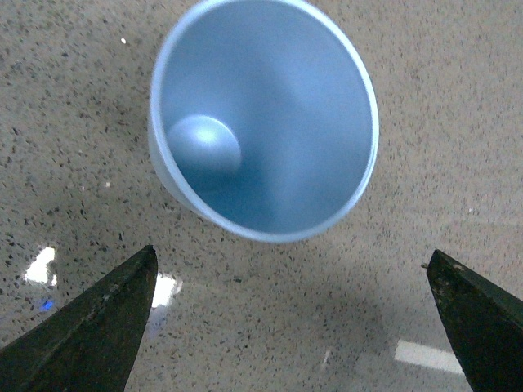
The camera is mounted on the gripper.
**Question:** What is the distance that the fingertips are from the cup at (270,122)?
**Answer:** 8.6 centimeters

